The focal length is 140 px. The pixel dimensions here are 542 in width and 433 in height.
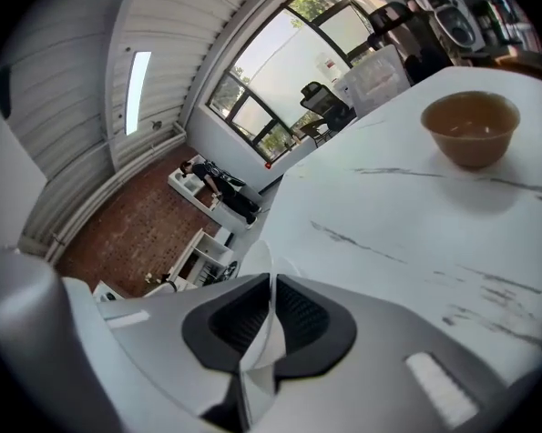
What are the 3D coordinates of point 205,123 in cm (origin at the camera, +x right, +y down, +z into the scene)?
(-150.4, -208.6, 254.3)

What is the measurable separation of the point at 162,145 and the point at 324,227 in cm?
338.9

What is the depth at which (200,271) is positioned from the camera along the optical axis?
2.398 m

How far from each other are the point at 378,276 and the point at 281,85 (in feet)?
9.936

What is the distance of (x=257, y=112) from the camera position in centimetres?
240.1

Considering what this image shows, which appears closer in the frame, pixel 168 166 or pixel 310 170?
pixel 310 170

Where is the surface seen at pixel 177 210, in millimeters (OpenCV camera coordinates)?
(-1927, -97, 2517)

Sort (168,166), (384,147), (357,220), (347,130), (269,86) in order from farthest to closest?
(168,166), (269,86), (347,130), (384,147), (357,220)

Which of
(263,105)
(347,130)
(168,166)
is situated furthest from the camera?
(168,166)

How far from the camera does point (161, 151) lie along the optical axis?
2324 millimetres

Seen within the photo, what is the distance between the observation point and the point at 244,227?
9.365ft

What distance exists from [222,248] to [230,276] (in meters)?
0.803

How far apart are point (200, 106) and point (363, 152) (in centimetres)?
353.5

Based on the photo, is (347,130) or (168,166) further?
(168,166)

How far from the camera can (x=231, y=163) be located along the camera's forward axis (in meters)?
3.153

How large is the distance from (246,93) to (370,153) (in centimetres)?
310.8

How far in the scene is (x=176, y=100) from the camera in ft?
6.188

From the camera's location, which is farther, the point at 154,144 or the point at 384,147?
the point at 154,144

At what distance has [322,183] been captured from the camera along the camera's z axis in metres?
0.269

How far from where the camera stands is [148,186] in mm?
2197

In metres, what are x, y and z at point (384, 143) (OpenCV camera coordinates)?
(0.205, -0.129, 0.182)

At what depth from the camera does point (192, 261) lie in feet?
7.743

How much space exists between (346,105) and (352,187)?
2.123 meters
